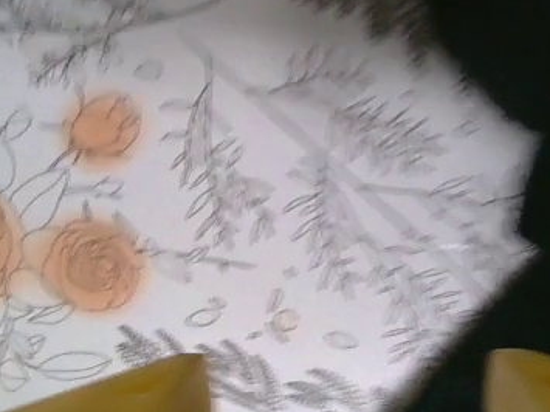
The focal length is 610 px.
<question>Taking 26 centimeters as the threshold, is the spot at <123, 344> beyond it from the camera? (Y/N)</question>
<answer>N</answer>
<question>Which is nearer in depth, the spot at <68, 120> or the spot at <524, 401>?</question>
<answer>the spot at <524, 401></answer>
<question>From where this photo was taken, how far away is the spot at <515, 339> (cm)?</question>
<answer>17 centimeters</answer>
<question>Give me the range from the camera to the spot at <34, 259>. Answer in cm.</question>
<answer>18 centimeters</answer>
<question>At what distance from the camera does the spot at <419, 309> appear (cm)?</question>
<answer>17 centimeters</answer>
